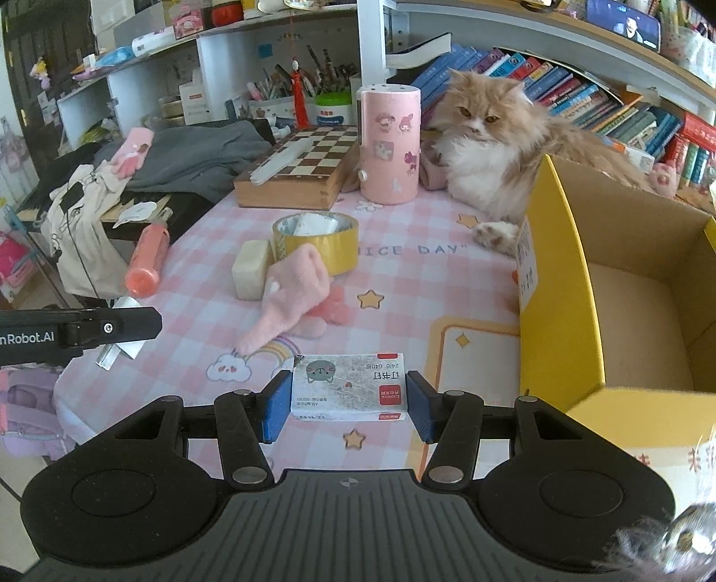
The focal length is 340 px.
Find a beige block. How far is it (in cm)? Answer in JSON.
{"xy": [251, 275], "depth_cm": 31.4}
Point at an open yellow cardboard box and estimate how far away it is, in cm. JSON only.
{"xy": [627, 287], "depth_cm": 28.2}
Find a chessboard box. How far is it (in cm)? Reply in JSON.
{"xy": [300, 174], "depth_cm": 44.4}
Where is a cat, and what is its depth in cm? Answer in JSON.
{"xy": [501, 152], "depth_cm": 40.2}
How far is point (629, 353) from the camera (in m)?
0.237
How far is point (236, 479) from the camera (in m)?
0.055
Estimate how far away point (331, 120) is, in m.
0.630
